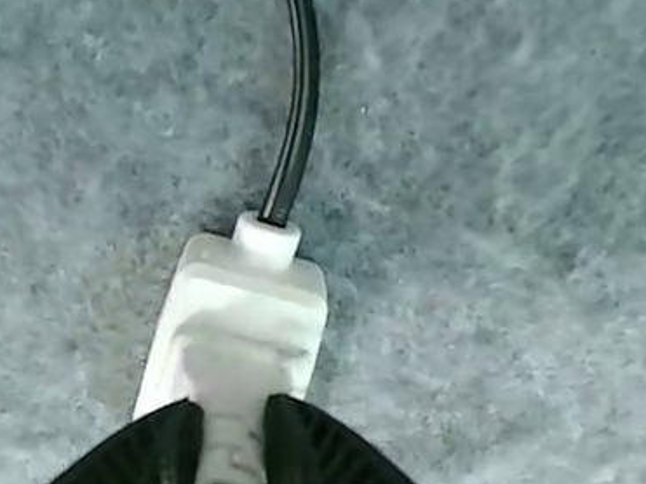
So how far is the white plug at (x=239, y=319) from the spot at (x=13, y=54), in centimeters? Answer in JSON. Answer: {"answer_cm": 5.6}
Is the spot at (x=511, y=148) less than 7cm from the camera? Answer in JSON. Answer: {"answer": false}
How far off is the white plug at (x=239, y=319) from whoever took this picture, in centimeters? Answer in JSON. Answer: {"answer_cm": 13.5}
